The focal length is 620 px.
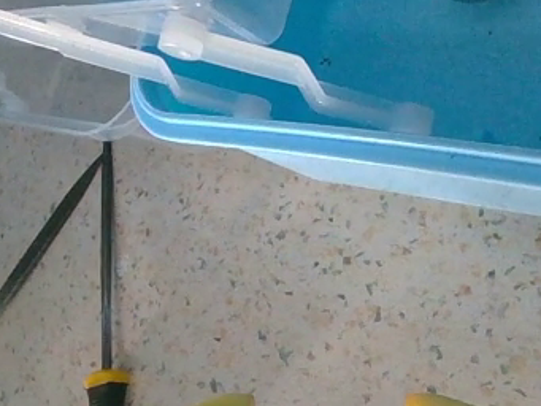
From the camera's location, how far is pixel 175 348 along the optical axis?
9.32 inches

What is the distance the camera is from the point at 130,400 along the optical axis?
24.4 cm

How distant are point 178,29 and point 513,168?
0.07 meters

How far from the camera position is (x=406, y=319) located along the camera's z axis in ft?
0.60

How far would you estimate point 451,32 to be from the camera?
0.636ft

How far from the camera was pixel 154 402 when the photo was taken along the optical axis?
0.24 m

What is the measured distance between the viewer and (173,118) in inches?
6.22

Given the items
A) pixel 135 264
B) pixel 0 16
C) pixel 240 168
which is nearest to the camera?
pixel 0 16

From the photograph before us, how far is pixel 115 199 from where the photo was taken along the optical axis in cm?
28.0

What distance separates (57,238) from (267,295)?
0.13m

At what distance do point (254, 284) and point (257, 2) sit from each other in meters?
0.11

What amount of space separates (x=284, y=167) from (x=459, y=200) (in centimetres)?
6.9

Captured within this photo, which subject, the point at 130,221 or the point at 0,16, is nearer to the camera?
the point at 0,16

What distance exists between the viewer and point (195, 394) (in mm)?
225

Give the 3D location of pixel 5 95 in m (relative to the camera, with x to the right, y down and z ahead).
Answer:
(-0.150, -0.061, 0.363)

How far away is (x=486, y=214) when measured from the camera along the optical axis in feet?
0.57

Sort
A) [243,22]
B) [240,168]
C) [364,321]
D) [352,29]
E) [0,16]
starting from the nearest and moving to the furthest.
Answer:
[243,22], [0,16], [364,321], [352,29], [240,168]

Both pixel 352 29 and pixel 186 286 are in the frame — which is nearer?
pixel 352 29

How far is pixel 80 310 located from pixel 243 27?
0.603ft

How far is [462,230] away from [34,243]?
8.15 inches

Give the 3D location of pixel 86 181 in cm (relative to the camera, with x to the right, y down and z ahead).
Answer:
(-8.5, -1.0, 29.5)

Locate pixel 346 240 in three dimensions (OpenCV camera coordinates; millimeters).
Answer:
(25, 12, 202)

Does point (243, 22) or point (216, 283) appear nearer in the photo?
point (243, 22)
